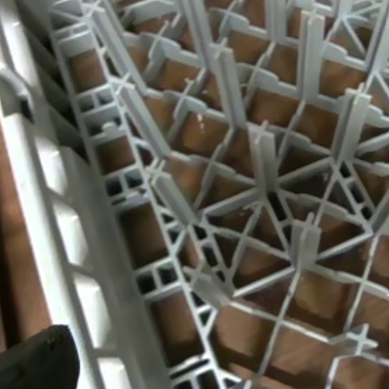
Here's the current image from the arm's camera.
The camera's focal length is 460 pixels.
Looking at the spot at 284,272 and the spot at 348,36, what sits nearer the lens is the spot at 284,272.
The distance from the camera to the grey dishwasher rack @ 310,200 comes out to twenty-seven centimetres.
The depth of the spot at 305,194 is twenty-eight centimetres.
